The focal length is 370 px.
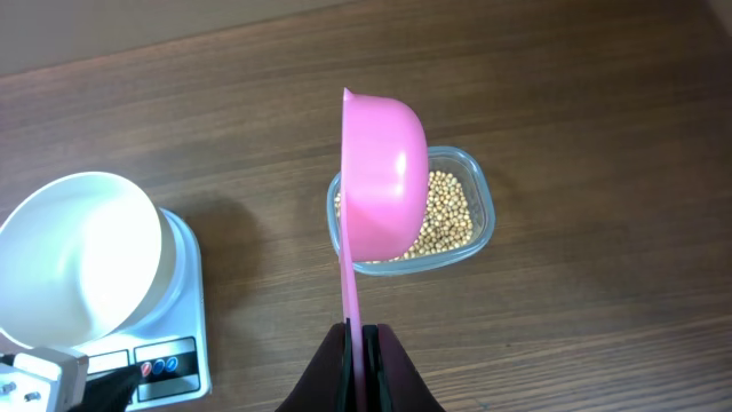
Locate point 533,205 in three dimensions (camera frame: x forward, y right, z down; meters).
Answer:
(0.432, 0.200, 0.000)

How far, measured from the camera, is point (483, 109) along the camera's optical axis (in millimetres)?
476

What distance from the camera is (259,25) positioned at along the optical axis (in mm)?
544

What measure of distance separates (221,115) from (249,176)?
0.104 metres

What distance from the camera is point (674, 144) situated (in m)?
0.445

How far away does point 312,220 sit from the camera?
443mm

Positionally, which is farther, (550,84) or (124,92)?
(124,92)

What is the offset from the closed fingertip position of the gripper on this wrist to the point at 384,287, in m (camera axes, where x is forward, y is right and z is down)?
(0.318, 0.025, 0.057)

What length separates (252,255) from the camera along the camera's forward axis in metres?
0.434

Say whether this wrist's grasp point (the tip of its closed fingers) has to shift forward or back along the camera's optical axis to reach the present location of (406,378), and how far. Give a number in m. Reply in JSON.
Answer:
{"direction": "back", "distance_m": 0.030}

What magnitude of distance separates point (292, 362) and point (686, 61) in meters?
0.618

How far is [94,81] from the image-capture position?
532 mm

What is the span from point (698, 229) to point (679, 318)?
0.105m

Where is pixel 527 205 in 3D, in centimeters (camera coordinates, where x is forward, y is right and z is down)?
(43.2, 19.4, 0.0)

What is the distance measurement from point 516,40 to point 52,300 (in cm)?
63.1

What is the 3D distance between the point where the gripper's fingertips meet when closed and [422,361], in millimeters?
326

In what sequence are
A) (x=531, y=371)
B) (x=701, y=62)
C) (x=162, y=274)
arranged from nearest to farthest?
(x=162, y=274) < (x=531, y=371) < (x=701, y=62)

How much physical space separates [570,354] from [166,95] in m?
0.593

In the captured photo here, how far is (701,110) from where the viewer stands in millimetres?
457

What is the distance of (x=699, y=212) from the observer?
0.417 m

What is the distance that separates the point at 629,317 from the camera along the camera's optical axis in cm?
38.8

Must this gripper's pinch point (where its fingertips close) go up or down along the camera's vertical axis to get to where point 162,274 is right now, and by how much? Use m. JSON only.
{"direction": "down", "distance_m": 0.031}

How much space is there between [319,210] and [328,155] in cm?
7.3

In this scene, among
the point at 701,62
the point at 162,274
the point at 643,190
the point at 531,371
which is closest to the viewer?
the point at 162,274

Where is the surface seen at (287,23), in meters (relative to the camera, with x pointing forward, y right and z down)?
(0.541, -0.109, -0.267)

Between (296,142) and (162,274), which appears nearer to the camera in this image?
(162,274)

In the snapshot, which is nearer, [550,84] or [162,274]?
[162,274]
